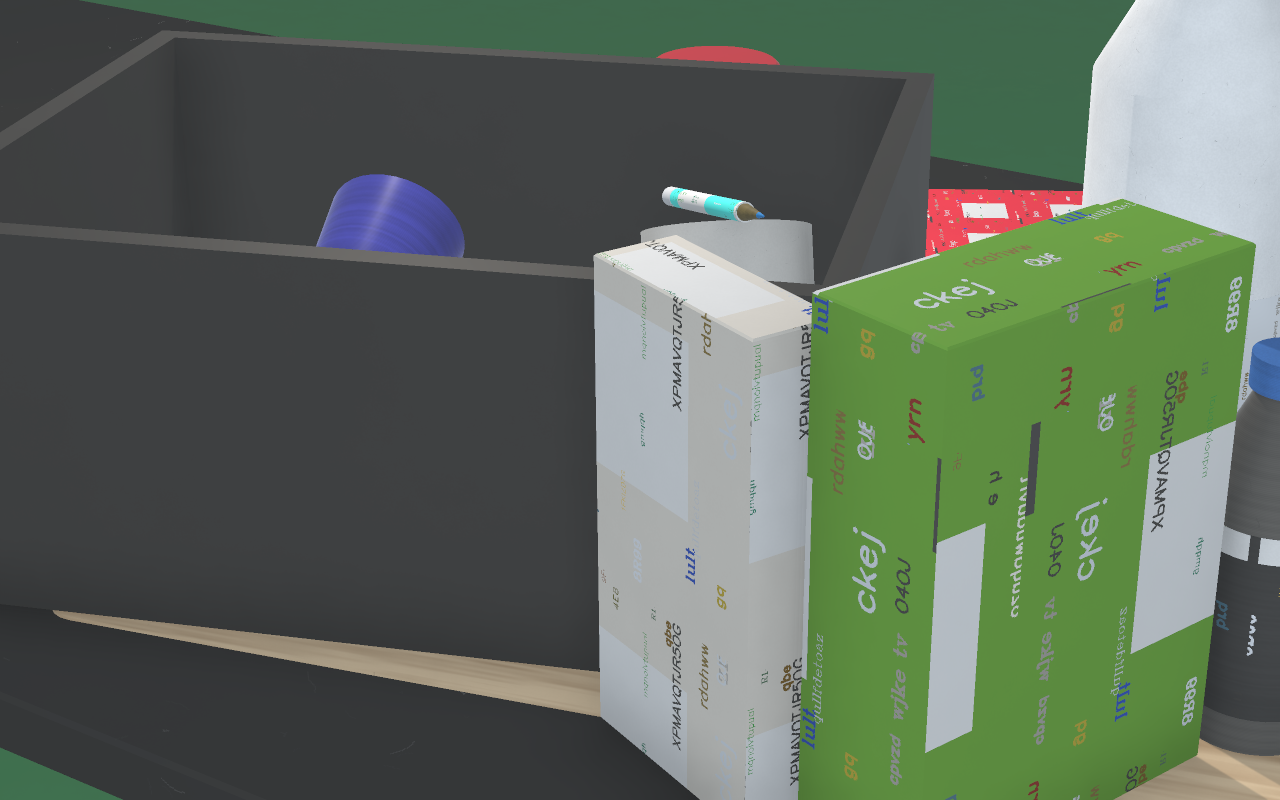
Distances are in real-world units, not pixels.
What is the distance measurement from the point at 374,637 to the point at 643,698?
13.9 centimetres

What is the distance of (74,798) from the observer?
207.2 centimetres

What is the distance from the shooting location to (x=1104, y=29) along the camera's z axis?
4513 millimetres

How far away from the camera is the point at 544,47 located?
4.413 meters

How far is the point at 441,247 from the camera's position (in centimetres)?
106.2

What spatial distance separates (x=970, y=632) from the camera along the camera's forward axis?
0.735 meters

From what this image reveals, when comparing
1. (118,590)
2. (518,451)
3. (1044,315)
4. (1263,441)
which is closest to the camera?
(1044,315)

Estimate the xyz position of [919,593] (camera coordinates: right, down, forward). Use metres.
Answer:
(0.090, 0.062, 0.722)

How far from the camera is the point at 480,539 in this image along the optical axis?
89.4cm

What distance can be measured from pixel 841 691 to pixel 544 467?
6.57 inches

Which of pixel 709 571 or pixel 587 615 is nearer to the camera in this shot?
pixel 709 571

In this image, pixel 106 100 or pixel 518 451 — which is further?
pixel 106 100

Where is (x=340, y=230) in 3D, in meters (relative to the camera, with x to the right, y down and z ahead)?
(-0.140, -0.079, 1.048)

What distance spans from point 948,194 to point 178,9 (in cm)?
360.9

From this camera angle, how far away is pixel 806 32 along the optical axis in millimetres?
4505

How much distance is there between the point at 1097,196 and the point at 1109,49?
0.184 ft

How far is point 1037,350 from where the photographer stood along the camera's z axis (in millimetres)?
709
